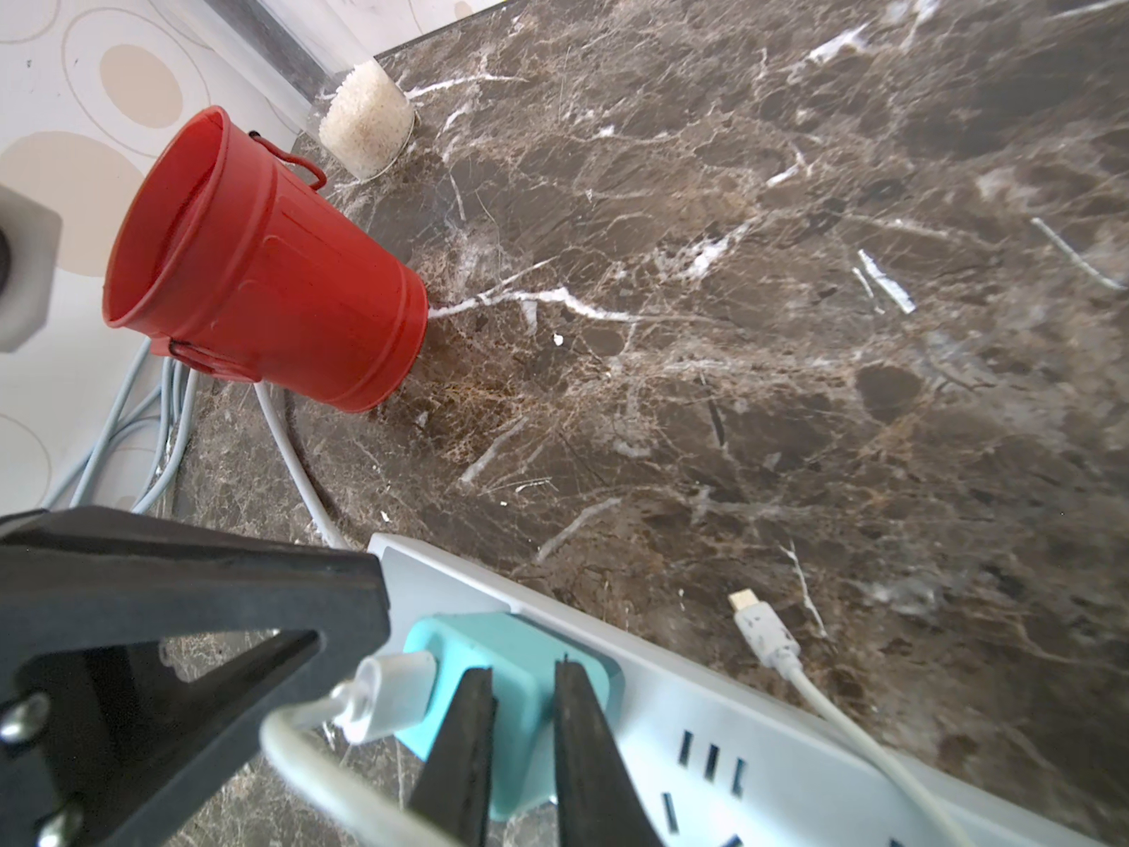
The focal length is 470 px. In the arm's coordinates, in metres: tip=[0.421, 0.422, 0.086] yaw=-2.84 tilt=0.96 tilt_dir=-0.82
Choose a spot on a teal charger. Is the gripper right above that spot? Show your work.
Teal charger: at (500, 642)
Where the gripper would land: (527, 691)
Offset right in the image ≈ -0.012 m
Offset up in the image ≈ 0.008 m
Image right, in the arm's axes = (cos(yaw), sin(yaw)) = (cos(-2.84), sin(-2.84)) = (-0.955, -0.297)
Image up, in the arm's axes = (-sin(yaw), cos(yaw)) = (0.297, -0.955)
Move = offset right × image right + offset up × image up = -0.012 × (-0.955, -0.297) + 0.008 × (0.297, -0.955) = (0.014, -0.004) m
Target = tip + move = (0.421, 0.422) + (0.014, -0.004) = (0.435, 0.418) m
Length of the move = √(0.014² + (-0.004)²) = 0.015 m
Lined up (within 0.02 m)? 0.015 < 0.02, so yes
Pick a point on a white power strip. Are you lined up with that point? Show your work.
White power strip: at (745, 774)
Where the gripper would land: (527, 691)
Offset right in the image ≈ 0.031 m
Offset up in the image ≈ -0.019 m
Image right, in the arm's axes = (cos(yaw), sin(yaw)) = (cos(-2.84), sin(-2.84)) = (-0.955, -0.297)
Image up, in the arm's axes = (-sin(yaw), cos(yaw)) = (0.297, -0.955)
Move = offset right × image right + offset up × image up = 0.031 × (-0.955, -0.297) + (-0.019) × (0.297, -0.955) = (-0.035, 0.009) m
Target = tip + move = (0.421, 0.422) + (-0.035, 0.009) = (0.386, 0.431) m
Length of the move = √((-0.035)² + 0.009²) = 0.036 m
Lined up (within 0.02 m)? 0.036 ≥ 0.02, so no
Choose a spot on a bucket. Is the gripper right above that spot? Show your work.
Bucket: at (255, 284)
Where the gripper would land: (527, 691)
Offset right in the image ≈ -0.126 m
Offset up in the image ≈ 0.131 m
Image right, in the arm's axes = (cos(yaw), sin(yaw)) = (cos(-2.84), sin(-2.84)) = (-0.955, -0.297)
Image up, in the arm's axes = (-sin(yaw), cos(yaw)) = (0.297, -0.955)
Move = offset right × image right + offset up × image up = -0.126 × (-0.955, -0.297) + 0.131 × (0.297, -0.955) = (0.159, -0.088) m
Target = tip + move = (0.421, 0.422) + (0.159, -0.088) = (0.580, 0.334) m
Length of the move = √(0.159² + (-0.088)²) = 0.182 m
Lined up (within 0.02 m)? 0.182 ≥ 0.02, so no
